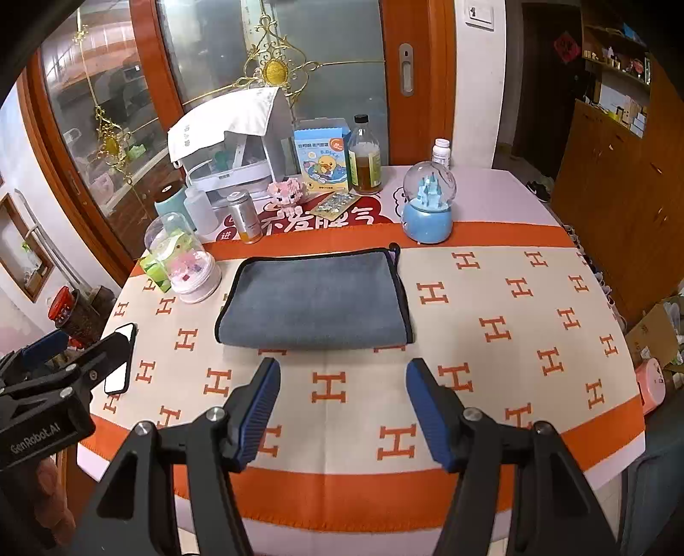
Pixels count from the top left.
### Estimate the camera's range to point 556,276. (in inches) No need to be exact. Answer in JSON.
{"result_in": 16}

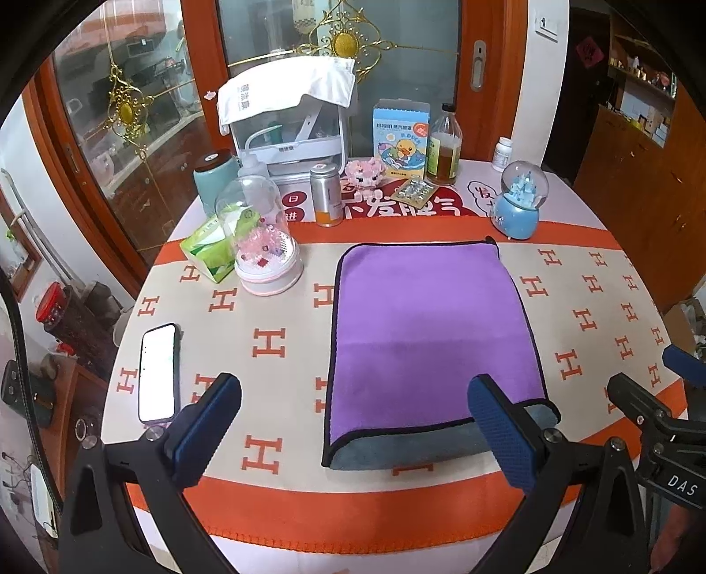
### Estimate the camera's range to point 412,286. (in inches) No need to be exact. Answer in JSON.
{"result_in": 16}

